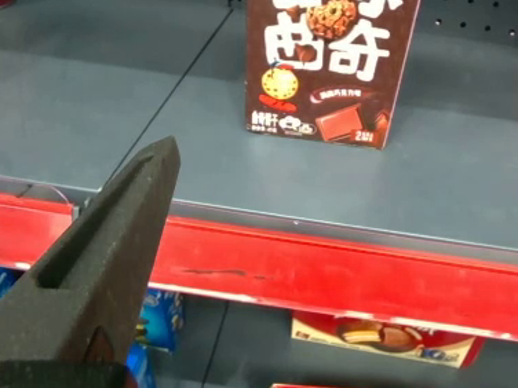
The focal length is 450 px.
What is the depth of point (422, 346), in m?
0.608
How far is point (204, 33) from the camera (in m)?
0.407
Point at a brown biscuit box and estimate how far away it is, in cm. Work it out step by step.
Position in the image: (332, 29)
Edges: (246, 31), (409, 34)
Size in pixels = sqrt((409 - 246)^2 + (34 - 31)^2) = 163 px
Real size: about 9.0 cm
Depth = focal length * real size / size in pixels = 450 * 9.0 / 163 = 24.8 cm
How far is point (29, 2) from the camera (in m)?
0.426
